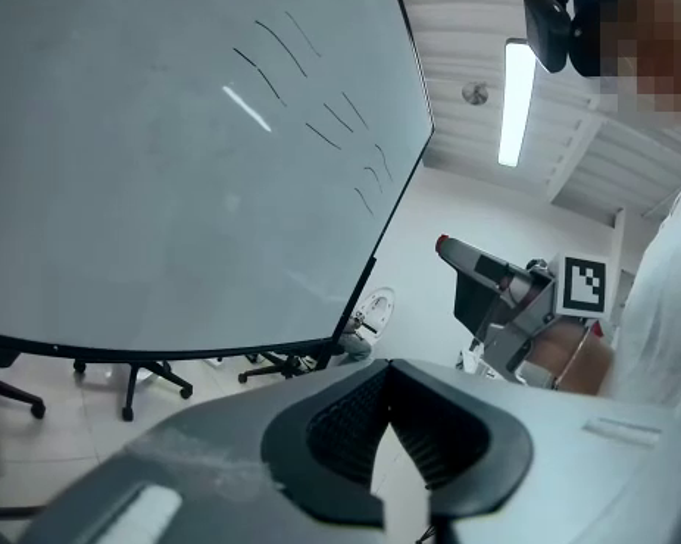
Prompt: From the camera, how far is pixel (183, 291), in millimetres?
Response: 322 millimetres

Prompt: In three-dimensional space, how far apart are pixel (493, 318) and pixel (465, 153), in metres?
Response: 2.876 metres

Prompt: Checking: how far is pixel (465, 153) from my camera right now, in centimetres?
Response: 224.9 centimetres

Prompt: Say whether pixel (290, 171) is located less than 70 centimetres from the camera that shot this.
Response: Yes

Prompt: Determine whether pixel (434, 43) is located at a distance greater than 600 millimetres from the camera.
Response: Yes

